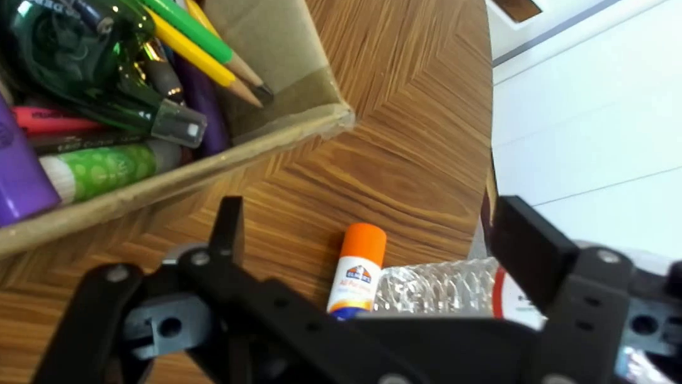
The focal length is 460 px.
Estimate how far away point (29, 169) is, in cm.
13.4
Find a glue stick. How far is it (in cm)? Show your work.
Pixel: (361, 249)
Endpoints: (337, 267), (379, 277)
Size in pixels = sqrt((379 - 337)^2 + (277 - 267)^2) = 43 px
Real size: about 2.5 cm
Distance = focal length * real size / size in pixels = 460 * 2.5 / 43 = 26.7 cm
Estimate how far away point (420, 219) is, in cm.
36.7
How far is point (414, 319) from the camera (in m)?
0.095
